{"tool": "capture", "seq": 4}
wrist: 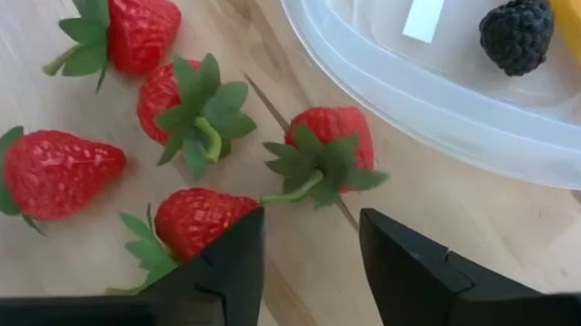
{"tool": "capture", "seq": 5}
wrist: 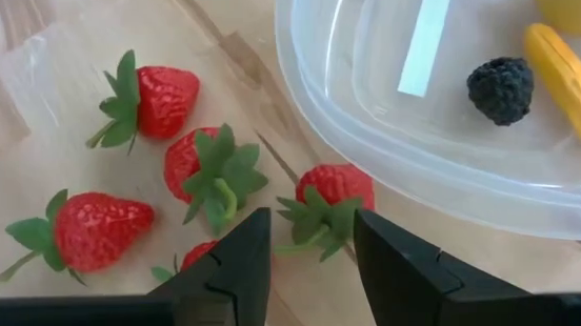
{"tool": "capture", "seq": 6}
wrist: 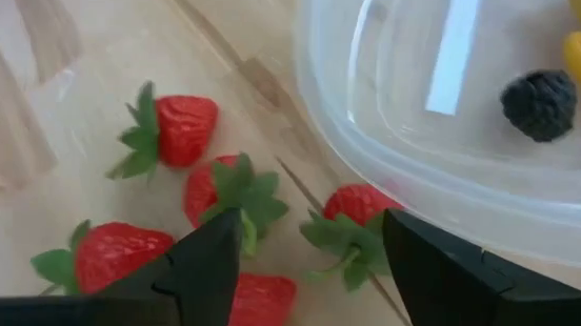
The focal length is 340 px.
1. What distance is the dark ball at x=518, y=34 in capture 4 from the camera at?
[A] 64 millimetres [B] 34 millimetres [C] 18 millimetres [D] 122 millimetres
D
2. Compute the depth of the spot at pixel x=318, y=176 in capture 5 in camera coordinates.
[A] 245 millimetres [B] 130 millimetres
B
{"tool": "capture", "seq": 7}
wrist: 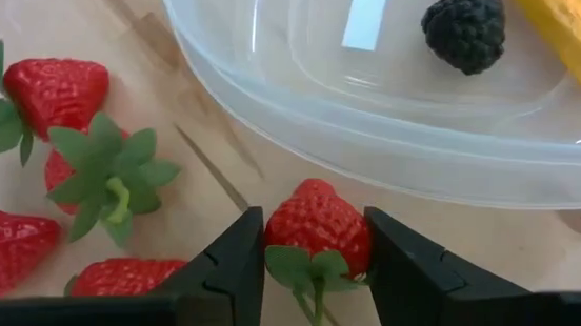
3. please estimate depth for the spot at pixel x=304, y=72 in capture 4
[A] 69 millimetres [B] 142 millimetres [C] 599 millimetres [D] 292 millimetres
B
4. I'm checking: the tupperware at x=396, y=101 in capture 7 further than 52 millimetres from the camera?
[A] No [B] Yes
B
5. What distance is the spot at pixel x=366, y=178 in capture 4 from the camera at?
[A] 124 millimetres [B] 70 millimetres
A
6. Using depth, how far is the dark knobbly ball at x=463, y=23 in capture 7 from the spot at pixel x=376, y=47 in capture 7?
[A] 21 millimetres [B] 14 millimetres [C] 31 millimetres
C
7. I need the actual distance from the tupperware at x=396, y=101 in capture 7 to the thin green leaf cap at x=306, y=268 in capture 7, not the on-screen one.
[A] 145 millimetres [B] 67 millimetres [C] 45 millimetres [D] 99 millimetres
B
